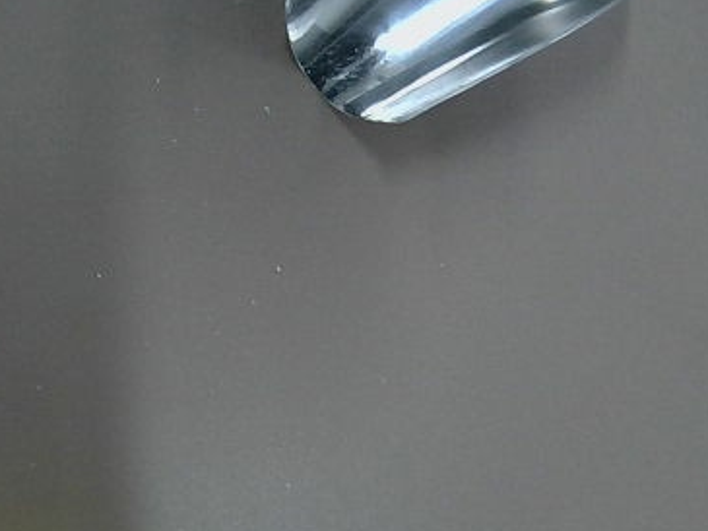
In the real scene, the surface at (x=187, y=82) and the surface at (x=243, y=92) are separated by 0.9 in, point to point.
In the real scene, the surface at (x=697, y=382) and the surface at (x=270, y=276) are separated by 7.1 in, point to point.
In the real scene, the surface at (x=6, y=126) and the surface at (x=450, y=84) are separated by 6.8 in, point to point.
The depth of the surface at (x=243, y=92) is 13.9 in.
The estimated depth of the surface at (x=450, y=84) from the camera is 13.4 in.
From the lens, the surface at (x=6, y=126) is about 13.6 in away.
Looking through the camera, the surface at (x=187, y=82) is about 13.8 in away.
